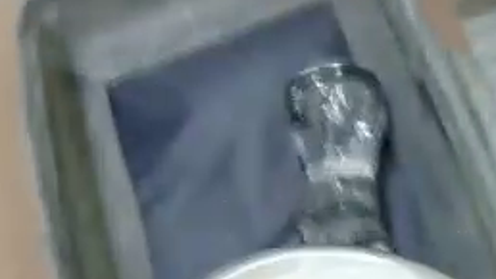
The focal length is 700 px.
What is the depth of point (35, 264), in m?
0.442
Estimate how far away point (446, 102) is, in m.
0.345
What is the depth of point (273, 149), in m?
0.424
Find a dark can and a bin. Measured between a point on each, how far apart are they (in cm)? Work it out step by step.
Dark can: at (341, 149), depth: about 37.4 cm
Bin: at (62, 185), depth: about 38.5 cm
Offset in the image plane: about 16.0 cm
Depth offset = 38.5 - 37.4 = 1.1 cm
Total distance = sqrt(offset in the image plane^2 + depth offset^2) = sqrt(16.0^2 + 1.1^2) = 16.0 cm
